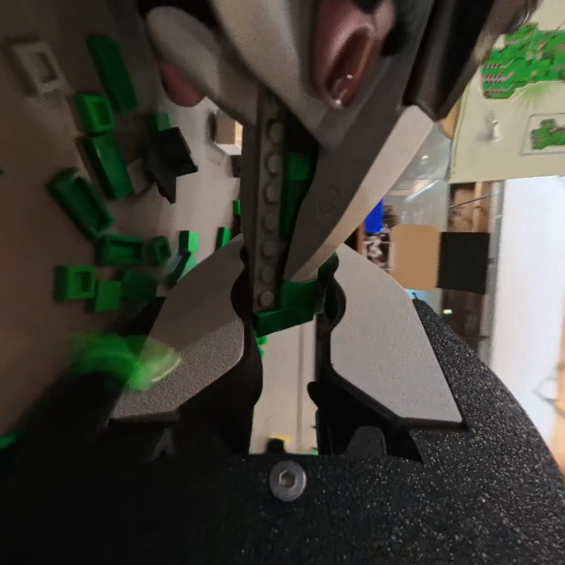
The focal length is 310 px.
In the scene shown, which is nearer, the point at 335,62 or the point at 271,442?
the point at 335,62

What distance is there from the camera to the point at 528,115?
1.048ft

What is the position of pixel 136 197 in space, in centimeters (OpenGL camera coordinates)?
(-4.4, 2.6, -9.5)

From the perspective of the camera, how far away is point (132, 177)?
0.089m

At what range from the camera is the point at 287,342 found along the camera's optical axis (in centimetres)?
33.7

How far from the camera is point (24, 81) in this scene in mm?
61

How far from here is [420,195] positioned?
11.739 ft

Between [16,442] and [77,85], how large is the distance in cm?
7.9

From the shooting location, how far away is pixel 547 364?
341.8cm

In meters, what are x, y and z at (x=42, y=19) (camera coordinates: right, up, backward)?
(-0.050, 0.055, -0.063)

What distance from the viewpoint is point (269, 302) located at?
9.9cm

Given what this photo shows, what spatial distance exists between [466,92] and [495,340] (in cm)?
403.8

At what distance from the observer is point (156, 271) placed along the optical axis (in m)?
0.107

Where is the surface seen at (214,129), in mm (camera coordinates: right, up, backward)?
(-31, 71, -141)

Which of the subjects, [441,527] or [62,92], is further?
[62,92]

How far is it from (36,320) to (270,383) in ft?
0.713

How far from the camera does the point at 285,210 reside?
90mm

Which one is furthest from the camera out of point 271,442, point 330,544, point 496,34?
point 271,442

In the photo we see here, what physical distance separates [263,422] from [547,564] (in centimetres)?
22.5

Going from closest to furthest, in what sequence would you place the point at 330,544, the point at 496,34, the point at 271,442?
the point at 330,544
the point at 496,34
the point at 271,442

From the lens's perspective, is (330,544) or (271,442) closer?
(330,544)

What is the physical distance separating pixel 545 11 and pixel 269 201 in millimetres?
389
